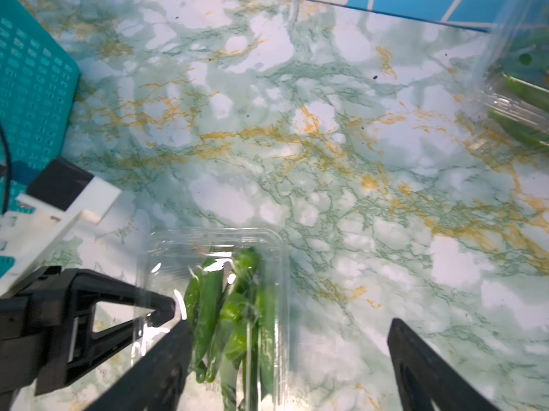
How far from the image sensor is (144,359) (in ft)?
0.237

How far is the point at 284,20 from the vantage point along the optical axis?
274 millimetres

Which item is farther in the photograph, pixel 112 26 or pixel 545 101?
pixel 112 26

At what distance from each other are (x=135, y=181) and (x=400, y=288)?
12.38 inches

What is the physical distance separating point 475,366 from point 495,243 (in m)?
0.102

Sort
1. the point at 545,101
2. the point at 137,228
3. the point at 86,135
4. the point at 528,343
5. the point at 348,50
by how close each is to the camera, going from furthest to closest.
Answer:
the point at 86,135 → the point at 137,228 → the point at 348,50 → the point at 528,343 → the point at 545,101

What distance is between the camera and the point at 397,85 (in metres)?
0.237

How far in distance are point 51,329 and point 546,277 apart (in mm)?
389

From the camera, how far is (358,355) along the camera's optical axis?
21.4 cm

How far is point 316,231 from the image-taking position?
235mm

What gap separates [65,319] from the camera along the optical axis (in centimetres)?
16.7

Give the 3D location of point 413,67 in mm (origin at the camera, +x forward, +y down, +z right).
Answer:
(236, -137, 147)

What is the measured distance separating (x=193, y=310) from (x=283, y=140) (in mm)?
190

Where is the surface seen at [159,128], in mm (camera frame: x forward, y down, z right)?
(291, -90, -142)

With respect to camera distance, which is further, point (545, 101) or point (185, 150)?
point (185, 150)

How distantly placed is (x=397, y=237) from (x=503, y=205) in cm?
9.7

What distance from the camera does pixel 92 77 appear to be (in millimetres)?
325

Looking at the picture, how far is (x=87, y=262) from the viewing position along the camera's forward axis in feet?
0.939

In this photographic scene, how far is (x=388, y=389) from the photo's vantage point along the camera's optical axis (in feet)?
0.673

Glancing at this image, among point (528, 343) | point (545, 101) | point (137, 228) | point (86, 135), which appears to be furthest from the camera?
point (86, 135)

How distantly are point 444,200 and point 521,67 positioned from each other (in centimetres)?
11.0

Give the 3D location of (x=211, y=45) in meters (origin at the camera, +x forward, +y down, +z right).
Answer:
(0.291, -0.190, -0.079)

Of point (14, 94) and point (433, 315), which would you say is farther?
point (14, 94)
